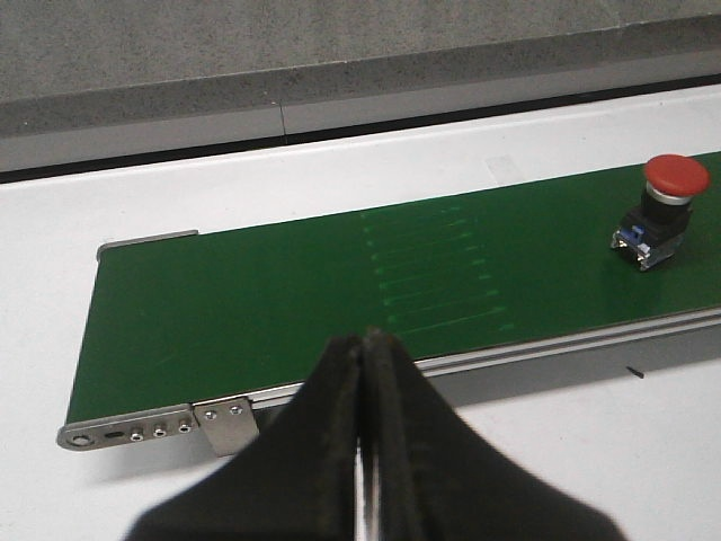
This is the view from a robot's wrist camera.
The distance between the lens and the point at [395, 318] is 376 mm.
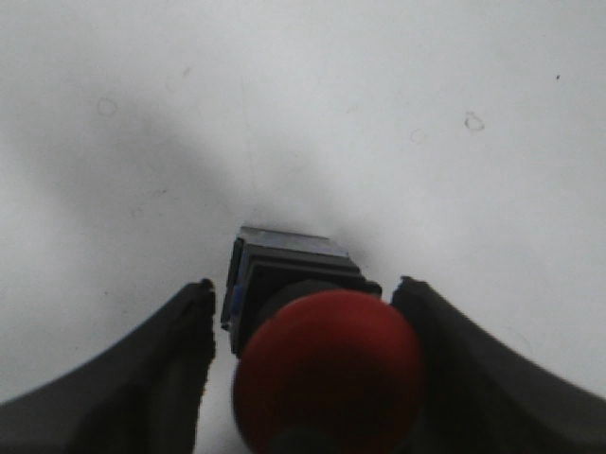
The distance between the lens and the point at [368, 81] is 162 mm.
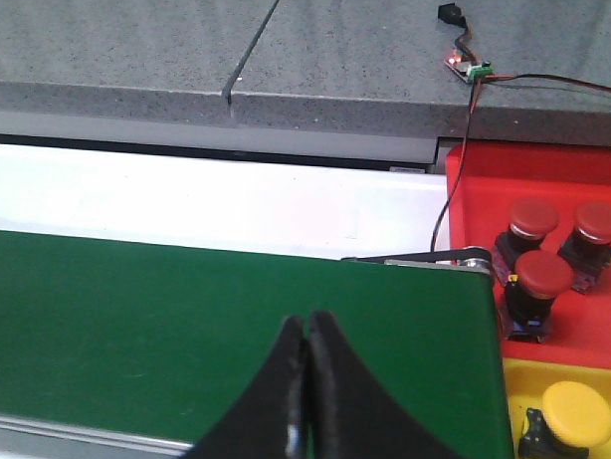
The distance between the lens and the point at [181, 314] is 350 mm.
